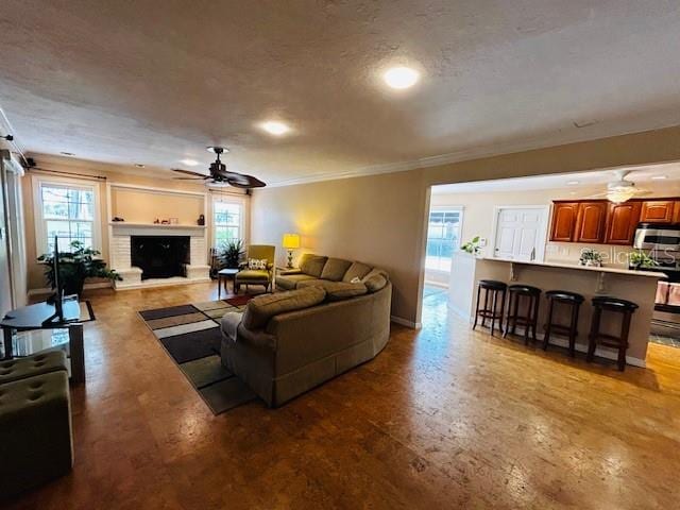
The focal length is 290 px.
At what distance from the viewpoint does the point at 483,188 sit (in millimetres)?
6586

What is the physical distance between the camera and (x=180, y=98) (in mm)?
2469

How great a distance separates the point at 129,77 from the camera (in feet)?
6.97

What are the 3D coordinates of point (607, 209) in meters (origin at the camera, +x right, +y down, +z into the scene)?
(5.00, -0.84, 5.39)

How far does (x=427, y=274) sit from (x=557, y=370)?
5.07 m

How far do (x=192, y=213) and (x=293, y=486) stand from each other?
672 centimetres

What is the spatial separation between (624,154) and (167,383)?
4.67 m

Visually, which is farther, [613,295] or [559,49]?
[613,295]

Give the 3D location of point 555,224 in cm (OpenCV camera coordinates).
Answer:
(446, -63, 597)

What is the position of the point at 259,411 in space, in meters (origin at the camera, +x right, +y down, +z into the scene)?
(-0.64, 1.25, 2.31)

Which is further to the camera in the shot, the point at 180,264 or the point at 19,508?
the point at 180,264

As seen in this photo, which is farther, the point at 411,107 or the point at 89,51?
the point at 411,107

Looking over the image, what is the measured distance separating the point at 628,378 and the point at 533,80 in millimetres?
3305

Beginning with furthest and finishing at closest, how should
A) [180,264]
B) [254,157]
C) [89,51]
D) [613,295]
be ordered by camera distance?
[180,264] > [254,157] > [613,295] > [89,51]

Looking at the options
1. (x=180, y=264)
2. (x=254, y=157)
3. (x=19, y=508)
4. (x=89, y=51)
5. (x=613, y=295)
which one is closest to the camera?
(x=19, y=508)

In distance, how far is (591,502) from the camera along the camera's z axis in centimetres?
164

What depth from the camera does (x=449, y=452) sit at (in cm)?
197

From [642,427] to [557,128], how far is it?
2.66 meters

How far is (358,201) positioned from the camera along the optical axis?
517 centimetres

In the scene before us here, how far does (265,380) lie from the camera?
239 cm

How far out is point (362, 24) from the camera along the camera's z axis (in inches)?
57.6

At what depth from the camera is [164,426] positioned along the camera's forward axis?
2096 millimetres

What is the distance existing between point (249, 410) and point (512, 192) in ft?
22.5
